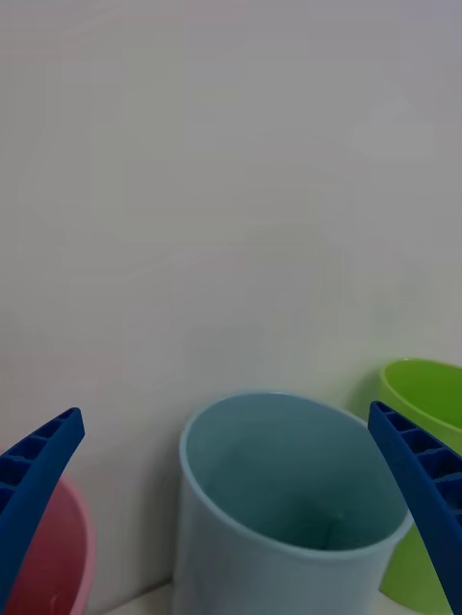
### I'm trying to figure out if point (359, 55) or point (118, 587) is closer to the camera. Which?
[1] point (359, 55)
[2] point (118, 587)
[1] point (359, 55)

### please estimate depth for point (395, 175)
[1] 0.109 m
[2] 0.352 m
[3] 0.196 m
[2] 0.352 m

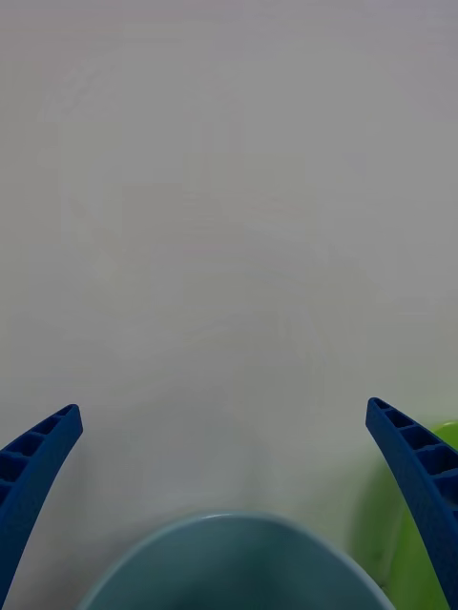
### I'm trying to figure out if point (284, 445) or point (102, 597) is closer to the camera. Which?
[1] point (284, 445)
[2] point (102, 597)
[2] point (102, 597)

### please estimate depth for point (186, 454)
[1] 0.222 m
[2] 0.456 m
[1] 0.222 m

